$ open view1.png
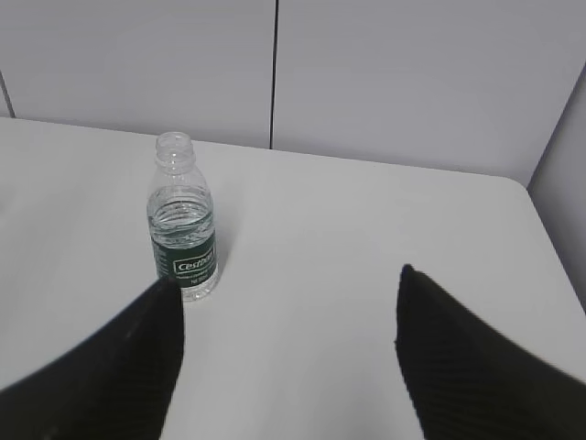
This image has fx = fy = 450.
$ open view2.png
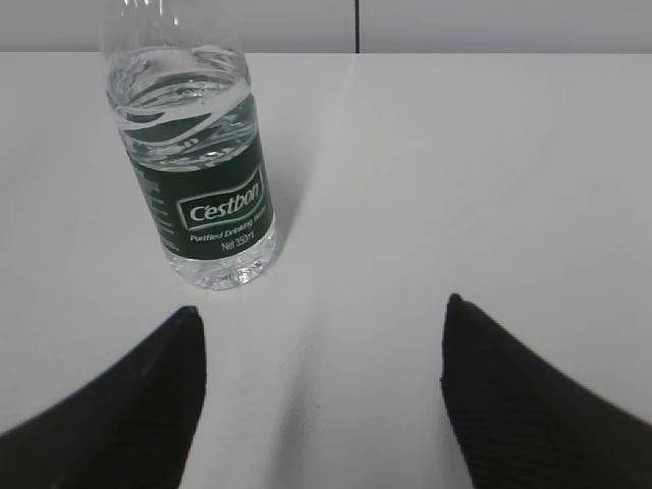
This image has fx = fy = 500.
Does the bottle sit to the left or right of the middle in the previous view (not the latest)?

left

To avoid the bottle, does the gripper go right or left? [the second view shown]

right

